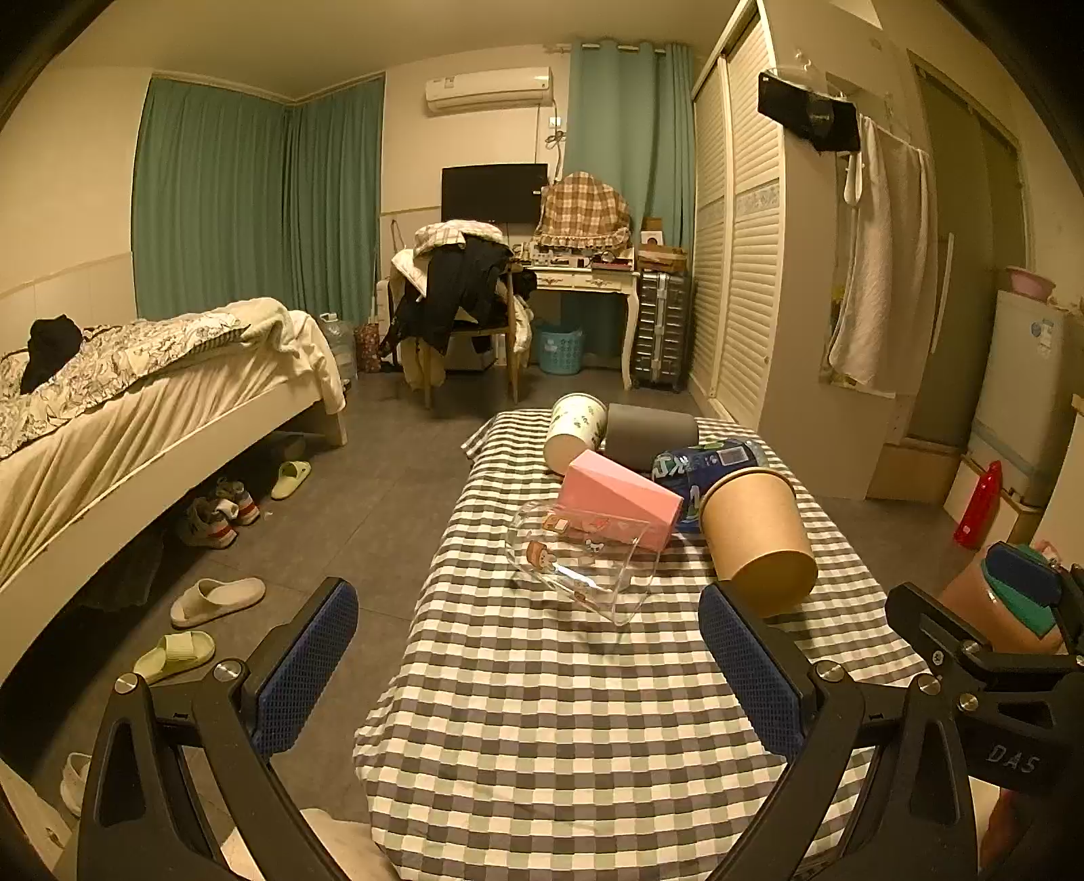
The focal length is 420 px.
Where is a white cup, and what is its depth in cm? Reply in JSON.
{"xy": [577, 423], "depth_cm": 43.5}
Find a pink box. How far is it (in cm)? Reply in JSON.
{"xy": [596, 484], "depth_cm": 33.3}
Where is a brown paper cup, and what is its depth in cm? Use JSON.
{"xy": [751, 521], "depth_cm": 25.5}
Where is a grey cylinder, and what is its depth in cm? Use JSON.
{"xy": [637, 432], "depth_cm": 42.8}
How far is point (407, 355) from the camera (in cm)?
207.2
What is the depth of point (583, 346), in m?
2.681
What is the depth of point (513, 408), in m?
2.106
